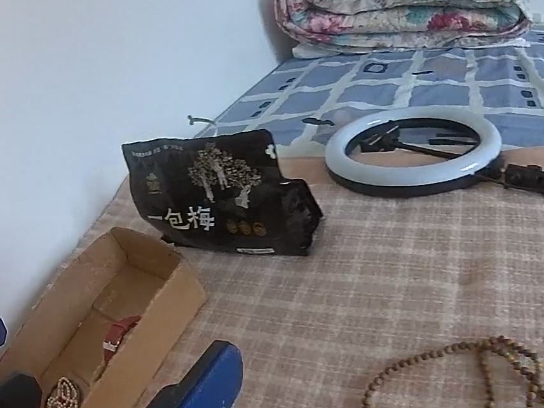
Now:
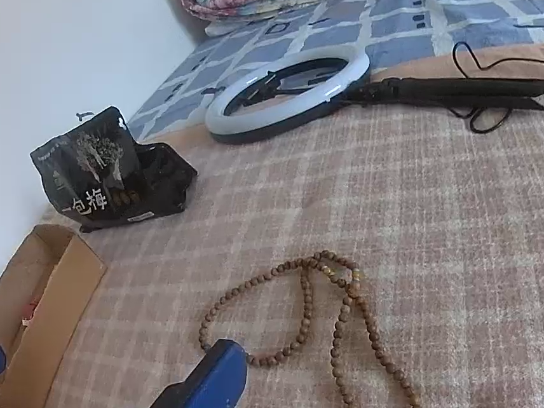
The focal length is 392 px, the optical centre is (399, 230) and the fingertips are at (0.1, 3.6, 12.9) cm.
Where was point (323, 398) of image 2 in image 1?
out of view
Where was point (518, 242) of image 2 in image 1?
out of view
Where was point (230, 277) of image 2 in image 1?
[391, 346]
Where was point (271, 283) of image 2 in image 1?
[443, 360]
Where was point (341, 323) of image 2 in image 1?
out of view
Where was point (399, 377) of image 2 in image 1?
out of view
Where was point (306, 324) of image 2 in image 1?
[491, 407]
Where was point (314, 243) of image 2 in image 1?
[484, 325]
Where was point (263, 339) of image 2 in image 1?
out of view
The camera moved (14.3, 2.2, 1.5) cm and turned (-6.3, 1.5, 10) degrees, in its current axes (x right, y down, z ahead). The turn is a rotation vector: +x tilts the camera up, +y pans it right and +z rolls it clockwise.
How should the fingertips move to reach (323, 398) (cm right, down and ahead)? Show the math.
Match in image 1: out of view, so can't triangulate
Estimated depth ≈ 22.4 cm
Right of the camera ≈ -4.7 cm
Down from the camera ≈ 10.4 cm
Offset = (right, down, depth) - fingertips = (-4.7, 10.4, 22.4) - (0.1, 3.6, 12.9) = (-4.8, 6.8, 9.5) cm
If I closed now, would that point be between the fingertips? no
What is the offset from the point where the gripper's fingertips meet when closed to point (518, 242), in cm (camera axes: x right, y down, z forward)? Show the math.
Match in image 1: out of view, so can't triangulate
Estimated depth ≈ 27.1 cm
Right of the camera ≈ 8.5 cm
Down from the camera ≈ 0.8 cm
Offset = (right, down, depth) - fingertips = (8.5, 0.8, 27.1) - (0.1, 3.6, 12.9) = (8.4, -2.8, 14.2) cm
If I closed now, would that point be between the fingertips? no
